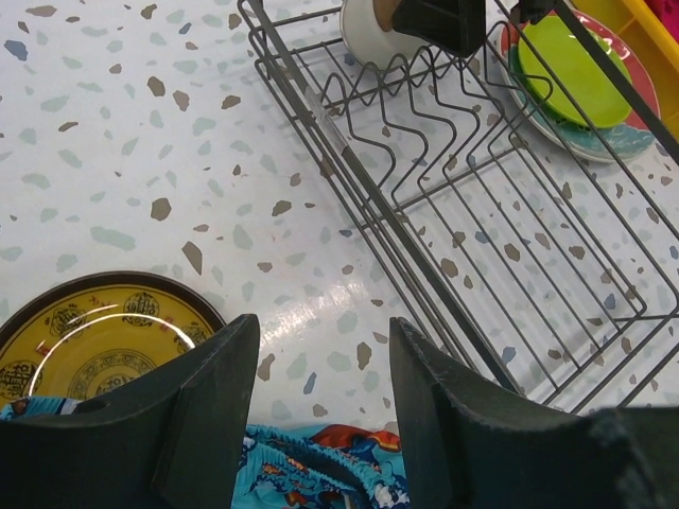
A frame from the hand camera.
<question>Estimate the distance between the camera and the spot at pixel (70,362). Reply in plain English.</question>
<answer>I'd say 0.259 m.</answer>
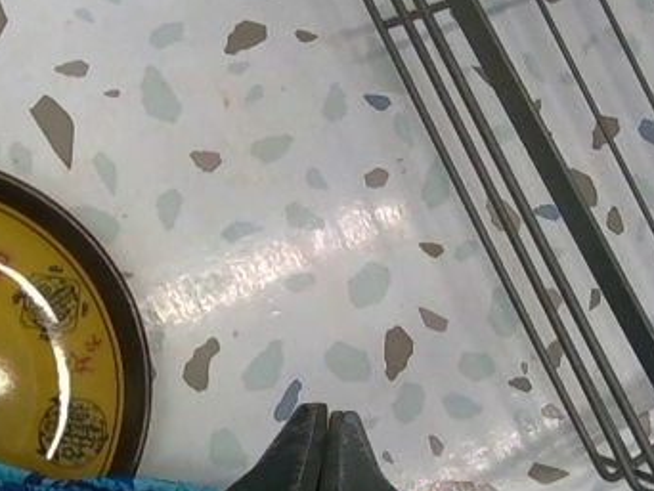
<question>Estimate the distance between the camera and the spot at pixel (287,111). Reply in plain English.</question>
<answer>I'd say 0.294 m.</answer>
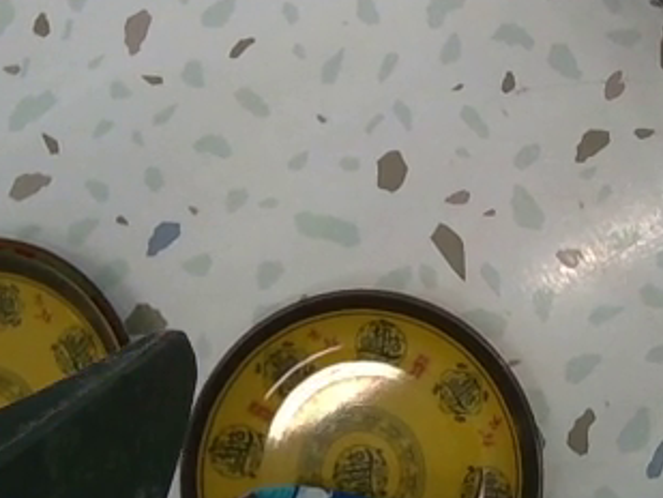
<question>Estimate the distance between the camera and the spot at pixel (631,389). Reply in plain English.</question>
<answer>I'd say 0.345 m.</answer>
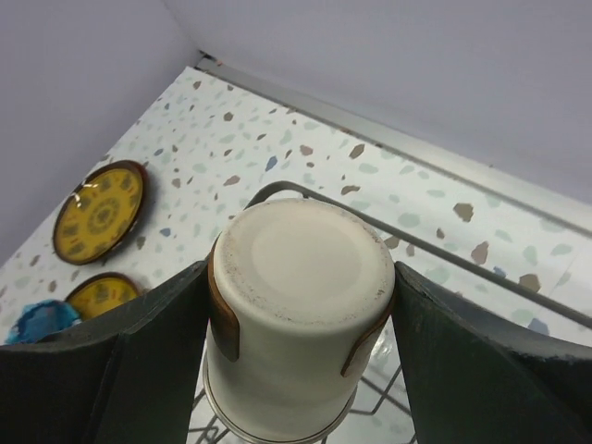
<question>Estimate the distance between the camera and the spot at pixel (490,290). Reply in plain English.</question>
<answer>I'd say 0.277 m.</answer>
